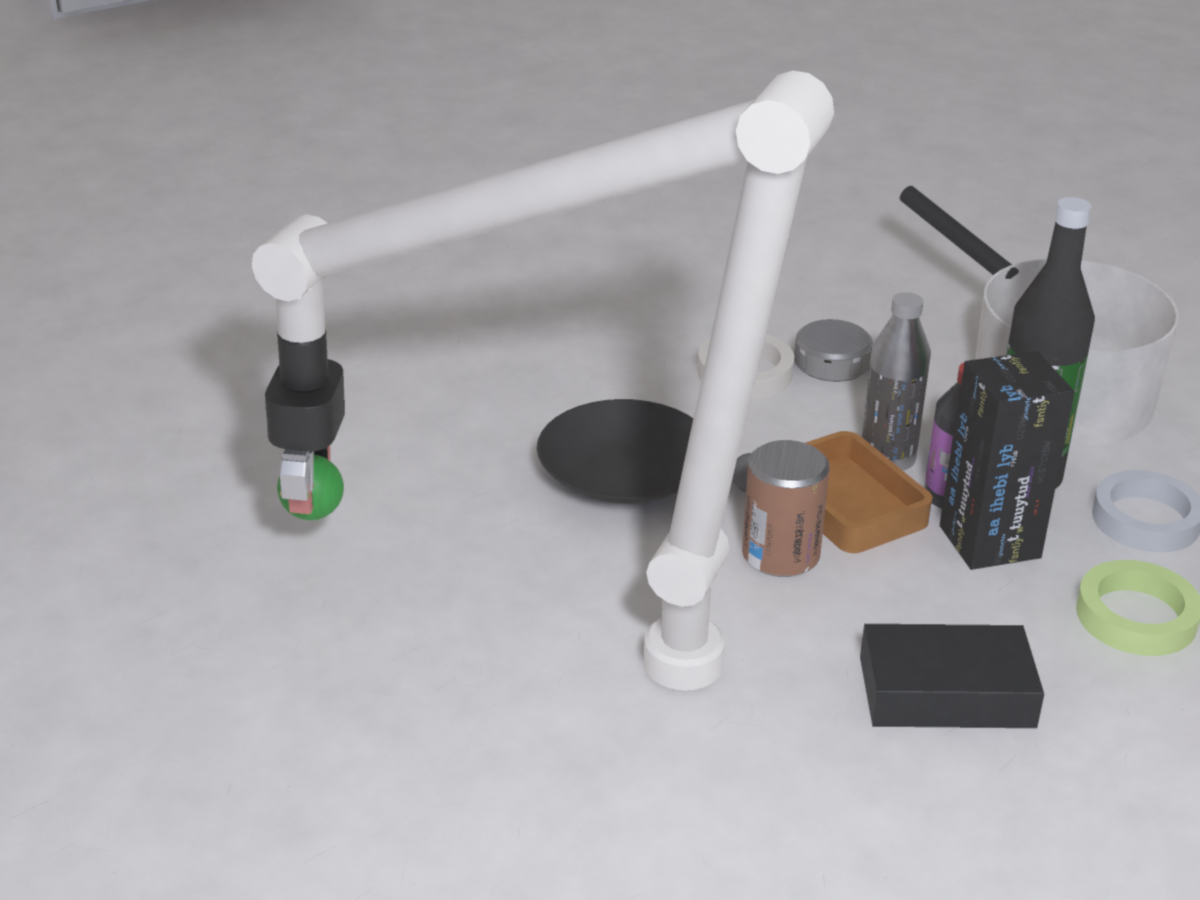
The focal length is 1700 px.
[INFO] the bottle @ column 898, row 383 camera depth: 1.67 m
[INFO] the can @ column 833, row 350 depth: 1.86 m
[INFO] the tray @ column 868, row 495 z distance from camera: 1.69 m
[INFO] d_depth(pixel column 355, row 149, pixel column 689, row 597): 0.96 m
[INFO] the box @ column 1005, row 458 or pixel column 911, row 47 in front: the box @ column 1005, row 458
[INFO] distance from camera to pixel column 1006, row 310: 1.89 m
[INFO] depth at pixel column 947, row 471: 1.66 m
